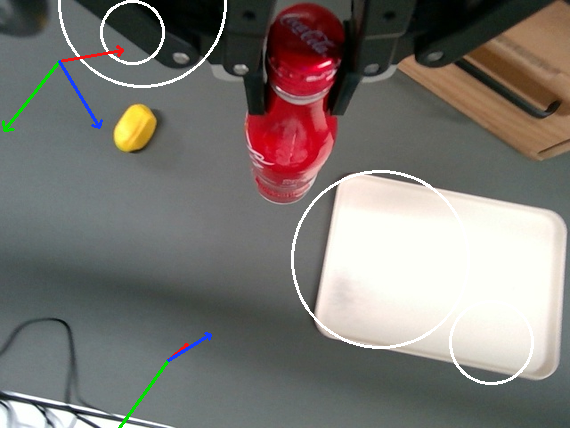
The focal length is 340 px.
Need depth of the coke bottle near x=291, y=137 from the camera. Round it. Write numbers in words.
sixteen centimetres
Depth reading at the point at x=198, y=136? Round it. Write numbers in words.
fifty-nine centimetres
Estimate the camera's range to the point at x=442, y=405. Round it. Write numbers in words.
fifty-two centimetres
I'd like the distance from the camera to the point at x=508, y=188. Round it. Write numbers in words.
fifty-eight centimetres
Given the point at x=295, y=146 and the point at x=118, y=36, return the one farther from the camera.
the point at x=118, y=36
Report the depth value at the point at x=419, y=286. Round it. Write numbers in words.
fifty-five centimetres
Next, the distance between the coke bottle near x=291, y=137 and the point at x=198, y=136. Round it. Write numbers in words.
forty-six centimetres
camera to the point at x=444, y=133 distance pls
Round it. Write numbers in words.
fifty-nine centimetres
